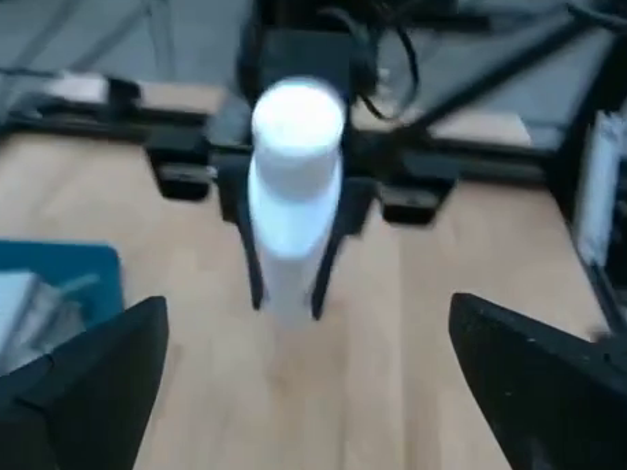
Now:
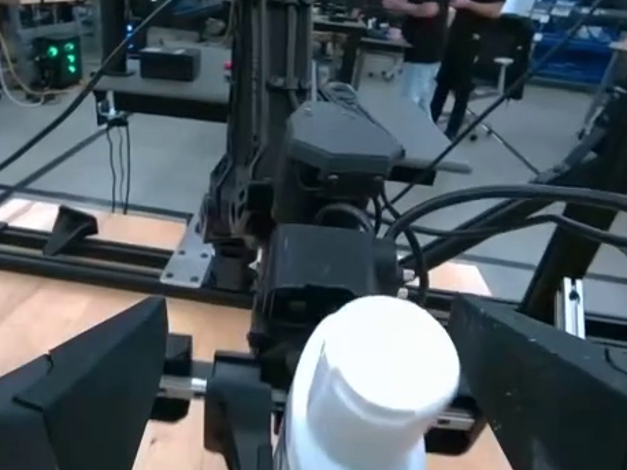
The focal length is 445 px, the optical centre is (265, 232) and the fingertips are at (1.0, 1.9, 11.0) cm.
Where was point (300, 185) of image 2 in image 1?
out of view
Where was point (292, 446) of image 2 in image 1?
[249, 192]
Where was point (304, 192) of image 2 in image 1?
out of view
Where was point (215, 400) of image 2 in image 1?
[224, 183]
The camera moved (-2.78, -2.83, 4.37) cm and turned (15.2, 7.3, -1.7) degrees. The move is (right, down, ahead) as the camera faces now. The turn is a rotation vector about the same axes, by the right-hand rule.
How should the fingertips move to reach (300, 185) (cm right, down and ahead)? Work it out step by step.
Same point in image 1: out of view, so can't triangulate
Depth: about 23.6 cm
Right of the camera = (x - centre x) * depth / focal length = (300 - 265) * 23.6 / 445 = 1.9 cm
Down from the camera = (y - centre y) * depth / focal length = (185 - 232) * 23.6 / 445 = -2.5 cm
From the fingertips = (right, down, depth) - fingertips = (1.9, -2.5, 23.6) - (1.0, 1.9, 11.0) = (0.9, -4.4, 12.6) cm
Between the fingers? no
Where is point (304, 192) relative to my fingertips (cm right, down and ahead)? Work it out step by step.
Same point in image 1: out of view, so can't triangulate
Depth: about 23.7 cm
Right of the camera = (x - centre x) * depth / focal length = (304 - 265) * 23.7 / 445 = 2.1 cm
Down from the camera = (y - centre y) * depth / focal length = (192 - 232) * 23.7 / 445 = -2.1 cm
From the fingertips = (right, down, depth) - fingertips = (2.1, -2.1, 23.7) - (1.0, 1.9, 11.0) = (1.1, -4.0, 12.7) cm
Between the fingers? no
